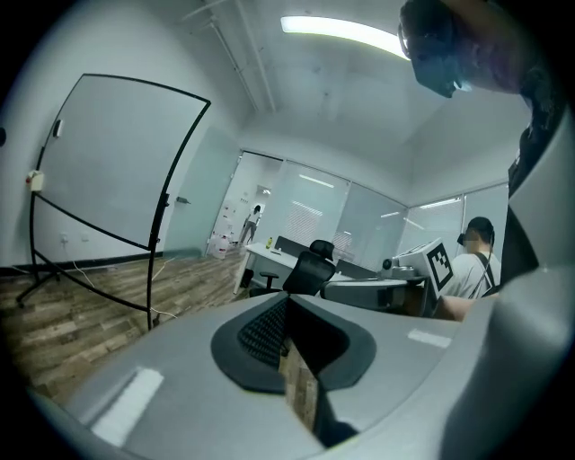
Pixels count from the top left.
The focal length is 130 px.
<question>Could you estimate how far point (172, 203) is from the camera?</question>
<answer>1.75 m</answer>
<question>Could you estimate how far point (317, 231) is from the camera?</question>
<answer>2.34 m</answer>
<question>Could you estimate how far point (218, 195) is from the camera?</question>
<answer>2.53 m</answer>
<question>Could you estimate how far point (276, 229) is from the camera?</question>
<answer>2.42 m</answer>
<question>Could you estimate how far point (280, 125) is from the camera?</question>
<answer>2.51 m</answer>
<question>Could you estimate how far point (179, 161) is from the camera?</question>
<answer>1.59 m</answer>
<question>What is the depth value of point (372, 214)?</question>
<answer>2.25 m</answer>
